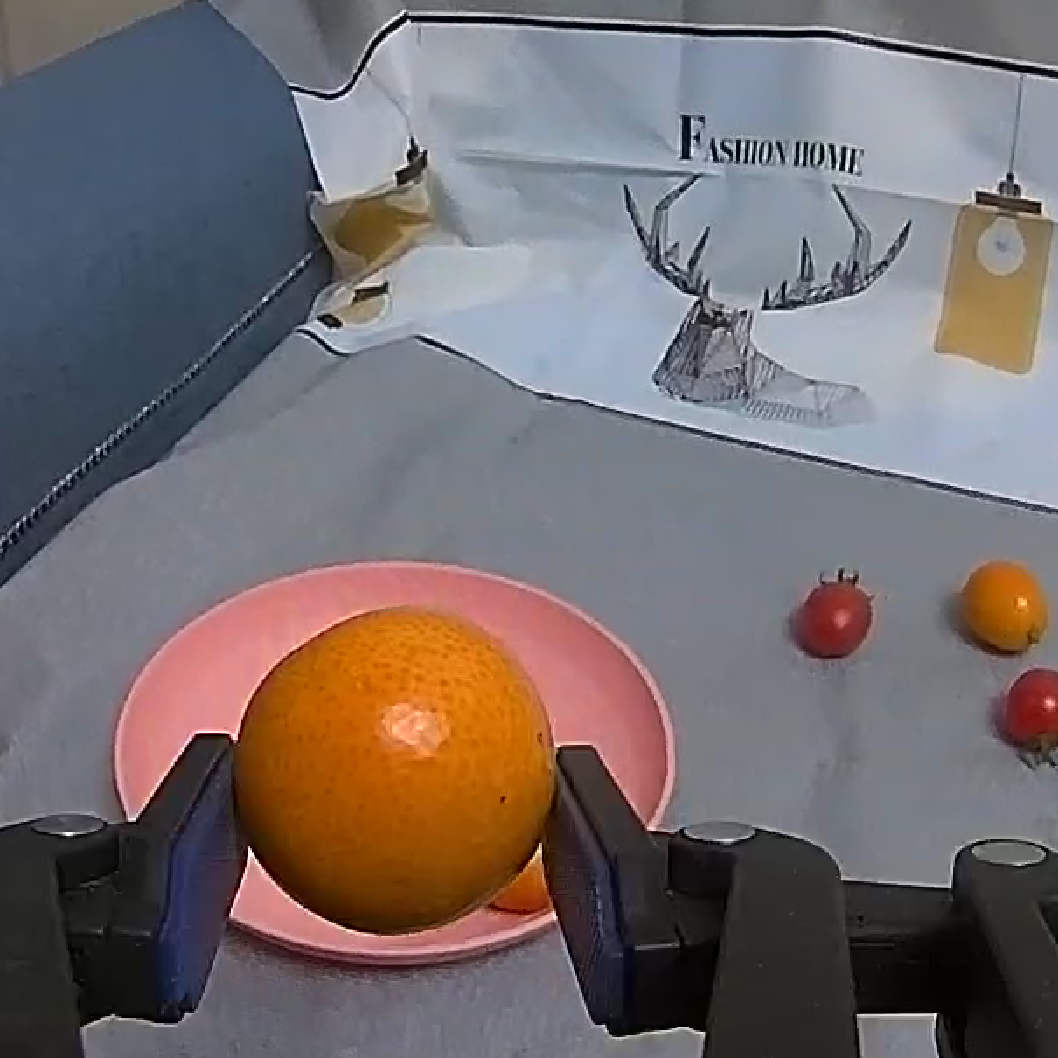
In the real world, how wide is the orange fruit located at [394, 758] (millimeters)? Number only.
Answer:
32
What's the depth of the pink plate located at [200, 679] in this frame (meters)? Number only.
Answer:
0.498
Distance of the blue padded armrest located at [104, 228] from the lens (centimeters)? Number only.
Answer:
61.7
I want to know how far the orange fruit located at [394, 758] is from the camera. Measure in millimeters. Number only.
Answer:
124
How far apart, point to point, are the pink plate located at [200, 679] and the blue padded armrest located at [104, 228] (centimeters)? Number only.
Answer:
24.0
